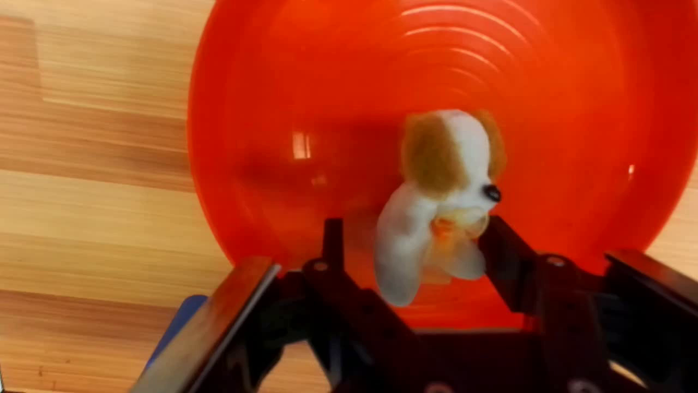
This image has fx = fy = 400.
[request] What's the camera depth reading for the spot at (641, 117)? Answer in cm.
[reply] 16.4
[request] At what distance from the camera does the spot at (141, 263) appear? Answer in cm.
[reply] 18.1
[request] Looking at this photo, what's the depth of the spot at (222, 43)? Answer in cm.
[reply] 14.4
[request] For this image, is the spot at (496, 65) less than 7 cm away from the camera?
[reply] no
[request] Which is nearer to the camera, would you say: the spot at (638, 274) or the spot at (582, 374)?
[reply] spot at (582, 374)
